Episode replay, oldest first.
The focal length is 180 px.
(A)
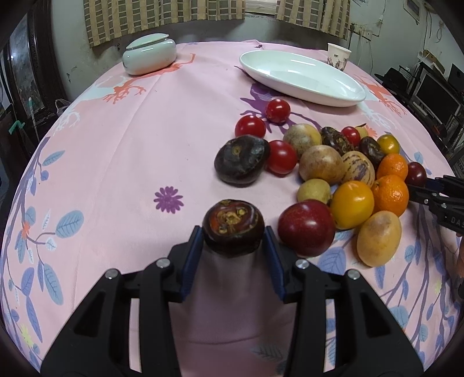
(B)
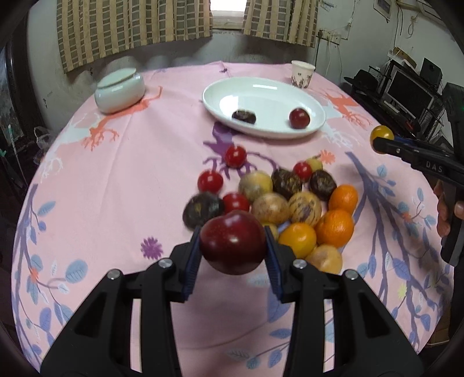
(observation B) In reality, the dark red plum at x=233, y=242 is 1.5 inches wide.
